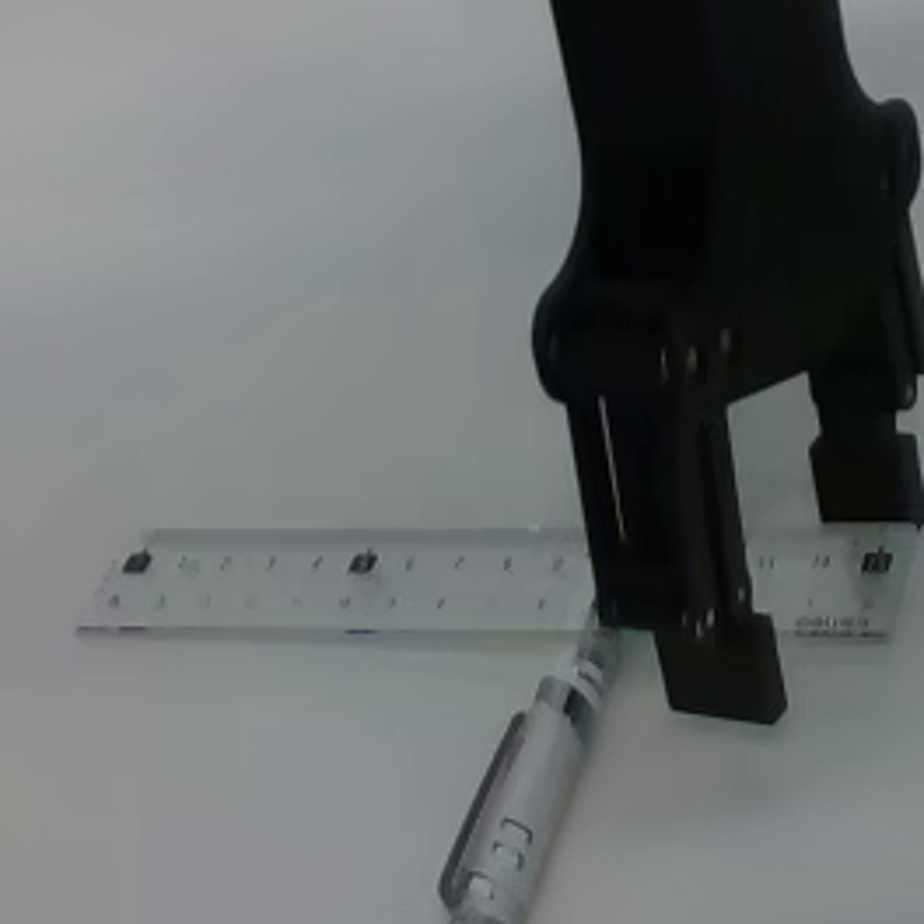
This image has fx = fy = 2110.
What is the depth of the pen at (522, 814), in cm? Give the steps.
Real span ≈ 1.4 cm
Edge pixels: (478, 796), (559, 829)
Apparent span = sqrt((559 - 478)^2 + (829 - 796)^2) = 87 px
Depth = focal length * real span / apparent span = 2110 * 1.4 / 87 = 34.0 cm
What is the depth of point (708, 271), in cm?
30.8
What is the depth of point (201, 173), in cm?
53.0
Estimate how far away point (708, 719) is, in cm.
36.6
